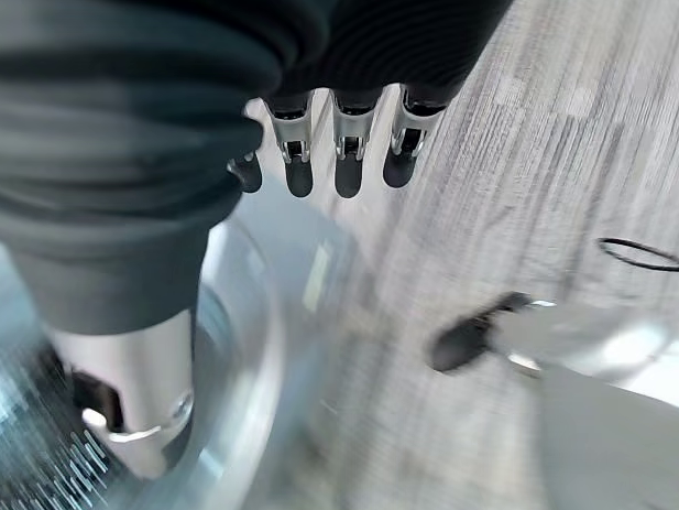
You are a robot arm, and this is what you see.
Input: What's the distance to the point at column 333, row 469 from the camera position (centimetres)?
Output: 60.8cm.
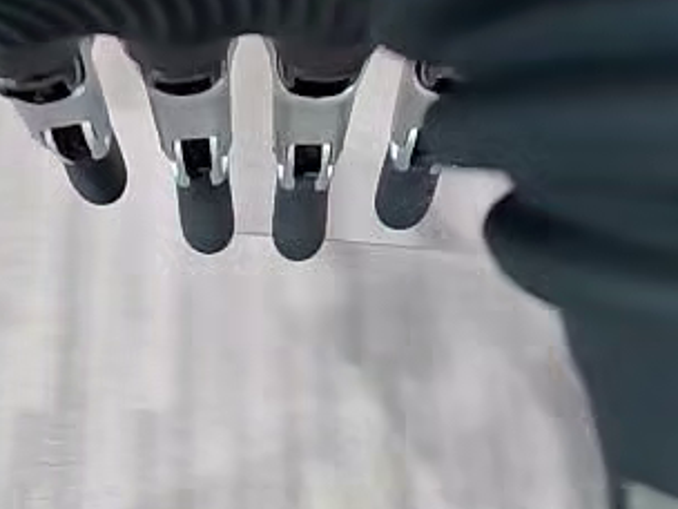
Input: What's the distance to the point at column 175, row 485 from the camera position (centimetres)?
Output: 53.8cm.
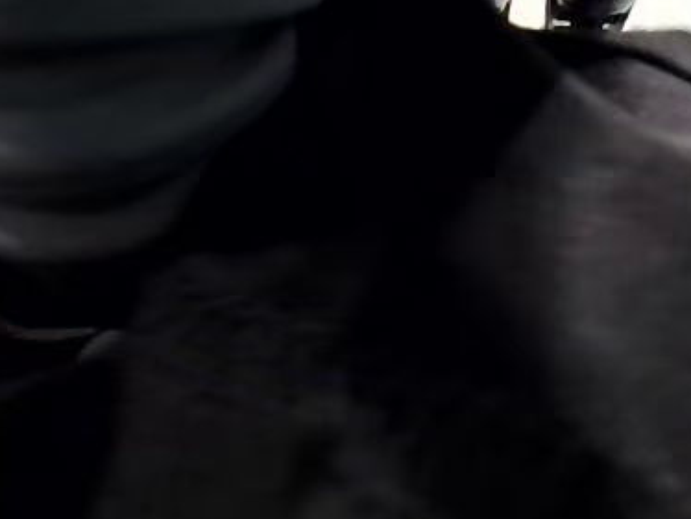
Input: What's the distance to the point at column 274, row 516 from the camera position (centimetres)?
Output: 4.5cm.
